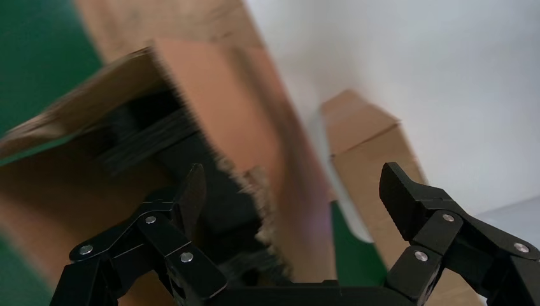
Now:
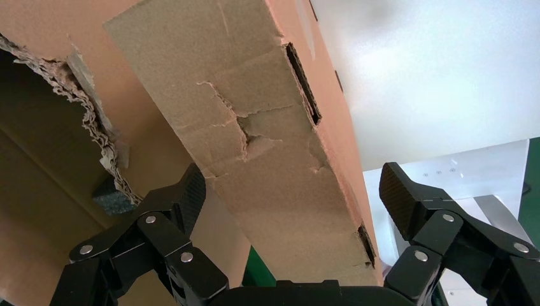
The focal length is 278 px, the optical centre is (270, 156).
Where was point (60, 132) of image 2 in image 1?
hidden
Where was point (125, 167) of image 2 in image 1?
[275, 236]
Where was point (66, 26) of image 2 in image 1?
[241, 150]
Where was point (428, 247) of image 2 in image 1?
on the gripper
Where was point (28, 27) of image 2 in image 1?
[233, 155]
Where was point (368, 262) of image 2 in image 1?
hidden
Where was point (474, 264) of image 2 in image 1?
on the gripper
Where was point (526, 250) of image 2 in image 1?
on the gripper
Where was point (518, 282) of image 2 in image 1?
on the gripper
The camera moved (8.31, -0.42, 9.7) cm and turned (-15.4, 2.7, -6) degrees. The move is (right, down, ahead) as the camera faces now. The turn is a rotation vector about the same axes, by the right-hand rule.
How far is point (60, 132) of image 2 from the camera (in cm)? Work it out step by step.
In image 1: hidden, so can't triangulate
Depth ≈ 42.9 cm
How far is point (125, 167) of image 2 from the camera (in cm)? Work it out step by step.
In image 1: (275, 236)
Lens distortion: small
With the camera's turn undone = (275, 236) rotated by (15.4, -2.7, 6) degrees = (258, 159)
Shift in x = 258 - 125 = 133 px
Pixels from centre = 258 - 270 = -12 px
Depth = (focal length · move right - pixels from centre · move ahead) / shift = (278 · 8.31 - (-12) · 9.7) / 133 = (2310.18 - (-116.4)) / 133 = 2426.58 / 133 = 18.2 cm
